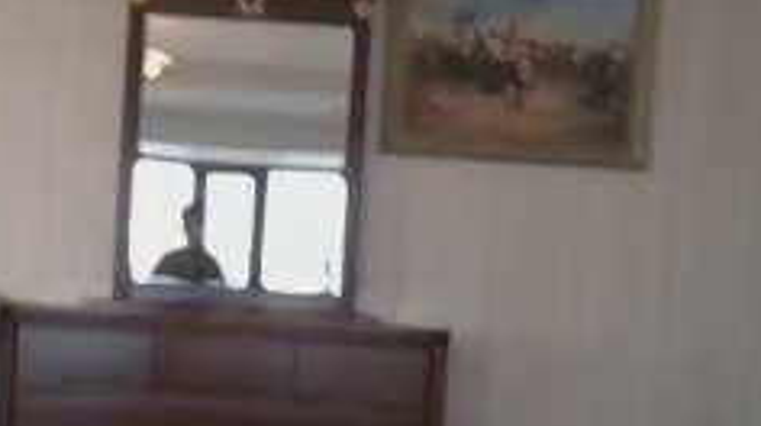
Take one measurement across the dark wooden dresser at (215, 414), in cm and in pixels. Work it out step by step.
Actual span ≈ 113.0 cm
Edge pixels: (1, 406), (439, 423)
Span in the image = sqrt((439 - 1)^2 + (423 - 406)^2) = 438 px
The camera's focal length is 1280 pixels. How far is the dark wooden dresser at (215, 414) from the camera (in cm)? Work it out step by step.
Distance = focal length * actual span / span in the image = 1280 * 113.0 / 438 = 330.2 cm
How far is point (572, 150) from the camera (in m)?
3.797
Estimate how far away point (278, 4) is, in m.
3.682
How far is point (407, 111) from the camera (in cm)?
376.7
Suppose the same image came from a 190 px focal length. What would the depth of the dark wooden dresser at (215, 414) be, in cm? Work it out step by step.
Distance = focal length * actual span / span in the image = 190 * 113.0 / 438 = 49.0 cm
